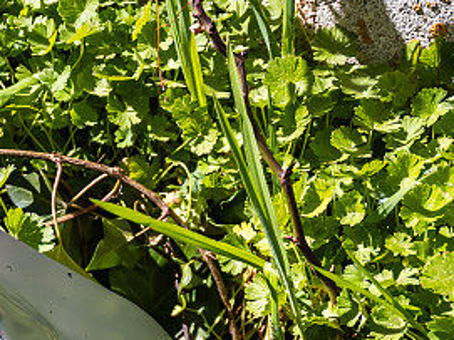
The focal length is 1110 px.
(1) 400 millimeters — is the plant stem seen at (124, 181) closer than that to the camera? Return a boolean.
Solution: false
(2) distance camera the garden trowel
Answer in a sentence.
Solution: The garden trowel sits about 678 millimeters away.
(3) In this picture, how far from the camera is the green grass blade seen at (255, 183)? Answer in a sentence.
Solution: The green grass blade seen at (255, 183) sits about 632 millimeters away.
